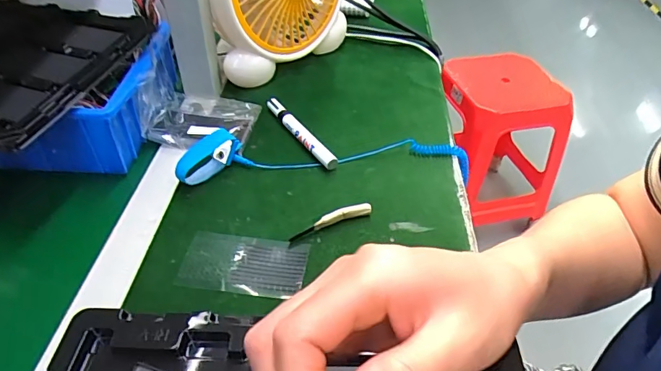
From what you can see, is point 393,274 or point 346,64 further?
point 346,64

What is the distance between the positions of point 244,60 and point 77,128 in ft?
0.73

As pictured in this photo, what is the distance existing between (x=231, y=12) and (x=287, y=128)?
0.15 m

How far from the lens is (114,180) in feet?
1.58

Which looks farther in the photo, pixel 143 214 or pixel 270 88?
pixel 270 88

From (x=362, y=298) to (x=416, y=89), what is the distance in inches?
19.25

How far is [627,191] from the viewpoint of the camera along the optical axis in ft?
1.14

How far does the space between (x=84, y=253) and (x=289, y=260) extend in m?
0.24

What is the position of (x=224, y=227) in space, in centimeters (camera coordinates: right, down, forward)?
(-10.1, 4.0, 42.8)

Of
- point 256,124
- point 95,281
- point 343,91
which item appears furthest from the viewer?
point 343,91

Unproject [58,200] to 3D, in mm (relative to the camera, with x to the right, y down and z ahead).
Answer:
(-284, 16, 470)

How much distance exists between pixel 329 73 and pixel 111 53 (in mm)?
278

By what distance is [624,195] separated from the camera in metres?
0.35

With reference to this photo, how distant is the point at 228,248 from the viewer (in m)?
0.41

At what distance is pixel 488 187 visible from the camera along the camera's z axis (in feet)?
5.33

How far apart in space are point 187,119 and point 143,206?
0.450ft

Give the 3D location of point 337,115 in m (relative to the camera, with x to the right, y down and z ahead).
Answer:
(0.009, -0.086, 0.555)

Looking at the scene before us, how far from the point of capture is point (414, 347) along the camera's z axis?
16.5 cm

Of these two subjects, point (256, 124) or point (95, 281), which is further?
point (256, 124)

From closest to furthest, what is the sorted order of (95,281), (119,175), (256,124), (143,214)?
1. (95,281)
2. (143,214)
3. (119,175)
4. (256,124)

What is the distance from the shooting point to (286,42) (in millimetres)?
677

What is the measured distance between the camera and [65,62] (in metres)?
0.44

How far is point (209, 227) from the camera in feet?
1.40
